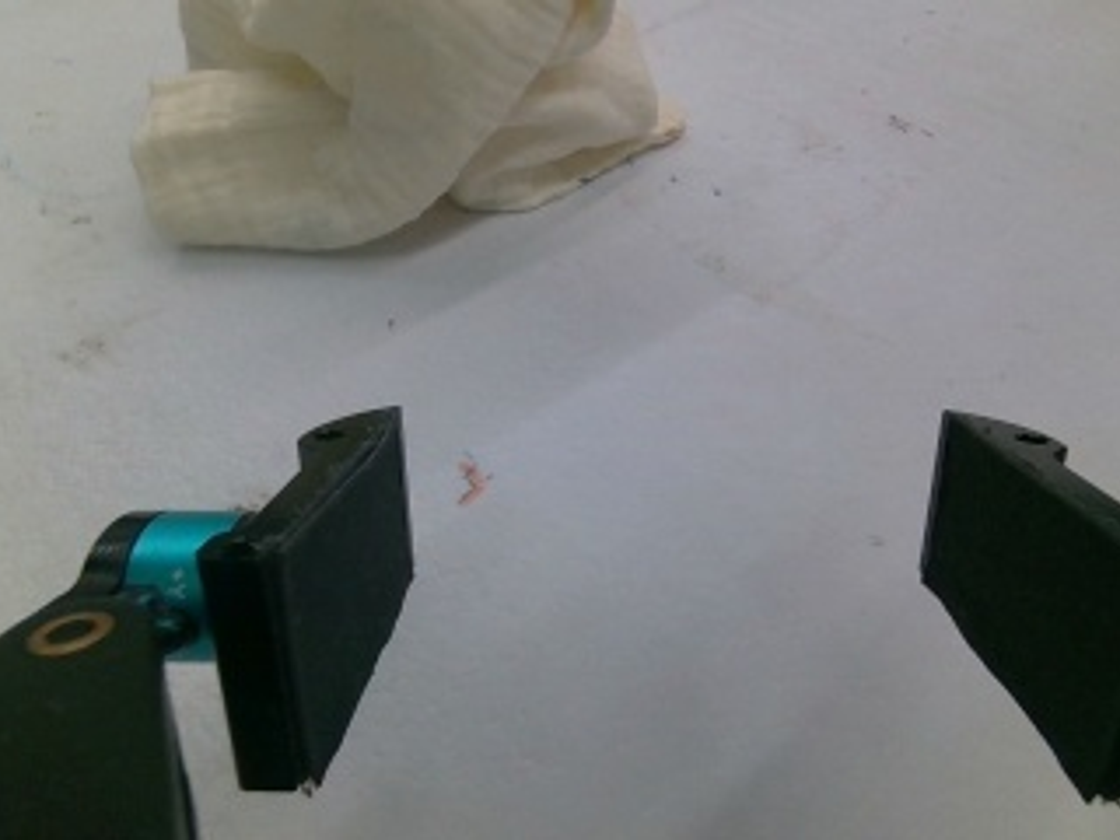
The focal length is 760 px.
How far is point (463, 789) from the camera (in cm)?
12.5
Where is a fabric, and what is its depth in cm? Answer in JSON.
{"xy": [355, 110], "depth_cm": 18.7}
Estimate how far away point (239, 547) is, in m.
0.068
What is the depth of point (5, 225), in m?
0.217
